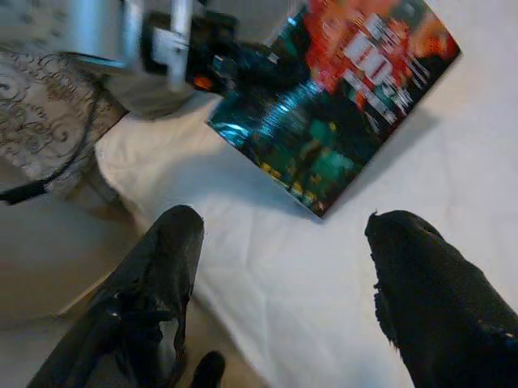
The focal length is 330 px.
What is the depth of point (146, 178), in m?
0.452
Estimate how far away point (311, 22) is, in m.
0.282
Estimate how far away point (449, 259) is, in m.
0.072
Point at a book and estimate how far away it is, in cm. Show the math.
Location: (369, 56)
Edge pixels: (280, 33), (394, 129)
Apparent span = √((394 − 280)² + (129 − 33)²) = 149 px
Physical span ≈ 14.1 cm
Depth = focal length × physical span / apparent span = 330 × 14.1 / 149 = 31.2 cm
